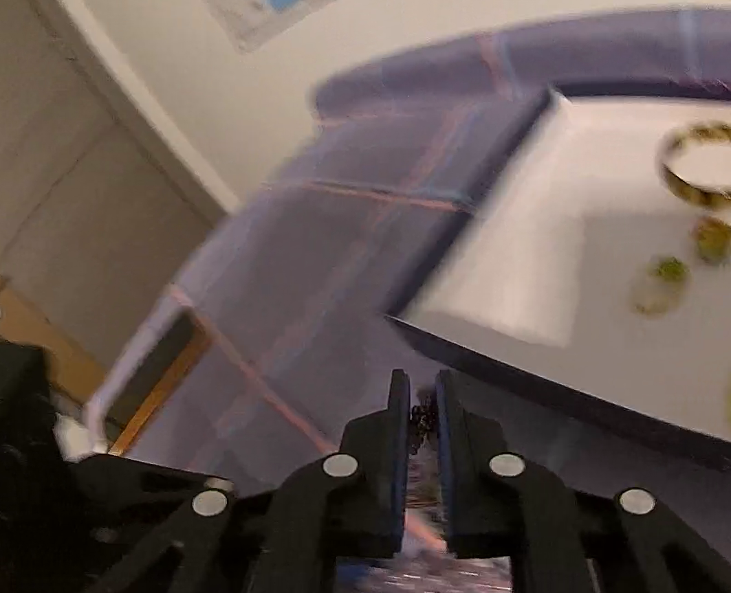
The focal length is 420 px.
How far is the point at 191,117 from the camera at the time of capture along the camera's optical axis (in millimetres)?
1059

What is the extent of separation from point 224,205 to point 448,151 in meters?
1.303

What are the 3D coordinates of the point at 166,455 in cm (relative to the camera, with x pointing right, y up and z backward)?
(-14.3, -11.2, -25.9)

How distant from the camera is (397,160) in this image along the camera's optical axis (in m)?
0.320

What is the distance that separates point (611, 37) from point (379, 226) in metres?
0.225

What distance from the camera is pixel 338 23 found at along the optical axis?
1.428 feet

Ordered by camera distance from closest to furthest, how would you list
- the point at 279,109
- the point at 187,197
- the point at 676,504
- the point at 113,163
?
the point at 676,504
the point at 279,109
the point at 113,163
the point at 187,197

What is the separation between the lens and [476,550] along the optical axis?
6.9 centimetres

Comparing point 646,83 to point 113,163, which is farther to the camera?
point 113,163

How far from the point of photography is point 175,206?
4.394ft

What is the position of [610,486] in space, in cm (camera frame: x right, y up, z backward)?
(7.8, -6.5, -11.2)

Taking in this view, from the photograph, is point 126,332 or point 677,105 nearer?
point 677,105

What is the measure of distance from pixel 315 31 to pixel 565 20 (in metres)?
0.339

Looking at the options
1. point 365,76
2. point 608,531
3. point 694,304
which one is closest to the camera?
point 608,531

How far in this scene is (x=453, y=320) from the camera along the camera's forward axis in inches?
7.58

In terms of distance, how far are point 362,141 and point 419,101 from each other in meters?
0.088

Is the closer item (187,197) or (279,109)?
(279,109)

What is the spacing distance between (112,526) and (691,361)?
232mm

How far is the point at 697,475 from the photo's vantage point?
0.308 feet

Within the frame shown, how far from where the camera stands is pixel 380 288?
23.9cm

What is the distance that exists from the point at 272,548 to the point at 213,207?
1.498m

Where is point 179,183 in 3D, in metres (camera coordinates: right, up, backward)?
(-0.651, 0.375, -1.322)

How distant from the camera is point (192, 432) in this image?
0.256 m
